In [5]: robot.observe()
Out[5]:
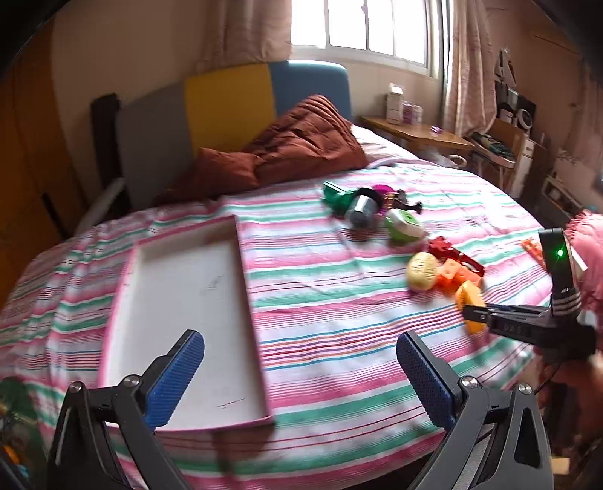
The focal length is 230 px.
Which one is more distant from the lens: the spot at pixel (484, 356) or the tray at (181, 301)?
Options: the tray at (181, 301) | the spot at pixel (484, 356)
the tray at (181, 301)
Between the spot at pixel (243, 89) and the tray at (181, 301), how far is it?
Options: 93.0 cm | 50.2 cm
93.0 cm
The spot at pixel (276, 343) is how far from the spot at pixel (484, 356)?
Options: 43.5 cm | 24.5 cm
24.5 cm
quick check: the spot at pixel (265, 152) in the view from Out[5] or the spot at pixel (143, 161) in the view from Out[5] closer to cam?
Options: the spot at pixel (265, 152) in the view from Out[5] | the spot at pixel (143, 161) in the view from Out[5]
the spot at pixel (265, 152) in the view from Out[5]
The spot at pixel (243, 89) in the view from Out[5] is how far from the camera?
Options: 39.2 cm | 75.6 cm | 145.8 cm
75.6 cm
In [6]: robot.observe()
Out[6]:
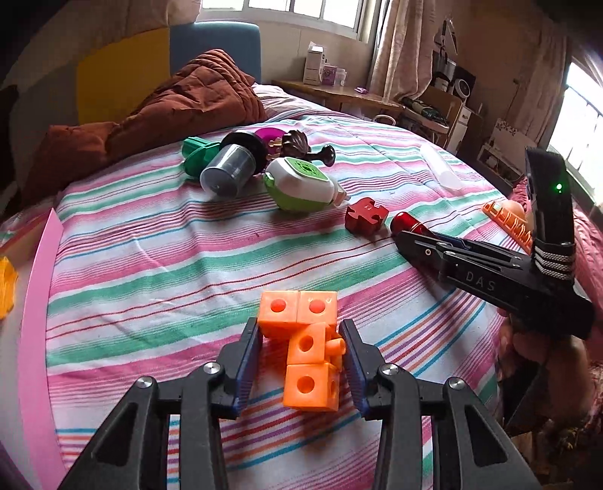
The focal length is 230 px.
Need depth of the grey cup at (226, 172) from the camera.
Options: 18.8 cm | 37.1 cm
18.8 cm
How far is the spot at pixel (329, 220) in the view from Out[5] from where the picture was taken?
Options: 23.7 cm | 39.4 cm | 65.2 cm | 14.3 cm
39.4 cm
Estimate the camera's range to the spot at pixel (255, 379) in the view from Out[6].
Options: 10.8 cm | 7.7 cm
10.8 cm
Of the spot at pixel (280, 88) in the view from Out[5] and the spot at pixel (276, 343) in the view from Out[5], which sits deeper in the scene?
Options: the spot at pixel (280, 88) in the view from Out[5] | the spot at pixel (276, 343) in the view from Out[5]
the spot at pixel (280, 88) in the view from Out[5]
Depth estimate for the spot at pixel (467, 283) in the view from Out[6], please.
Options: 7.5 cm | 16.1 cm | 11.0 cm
11.0 cm
